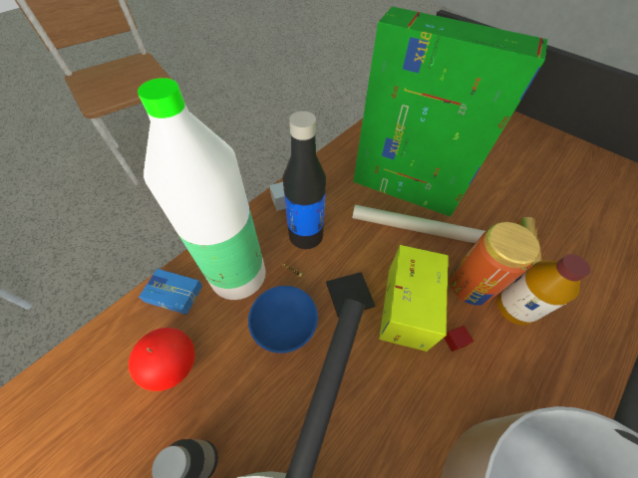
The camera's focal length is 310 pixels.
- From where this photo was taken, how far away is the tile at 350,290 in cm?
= 48.1
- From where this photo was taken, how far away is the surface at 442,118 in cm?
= 43.9
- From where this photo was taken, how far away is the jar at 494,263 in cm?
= 38.8
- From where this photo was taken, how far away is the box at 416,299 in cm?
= 39.8
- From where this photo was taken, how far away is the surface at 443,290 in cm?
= 40.6
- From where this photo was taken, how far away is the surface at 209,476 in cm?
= 35.1
